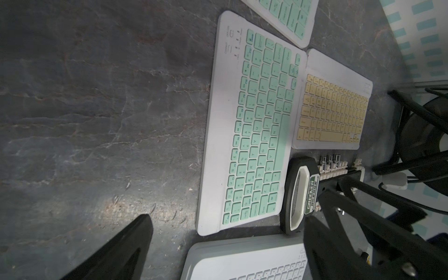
> how far is the mint keypad at <254, 126> in front of gripper along the direction its pointing
In cm, please.
13.7 centimetres
> Left/right offset of the mint keypad at <254, 126> with respect to the end effector? In cm, please.
Right 4.0 centimetres
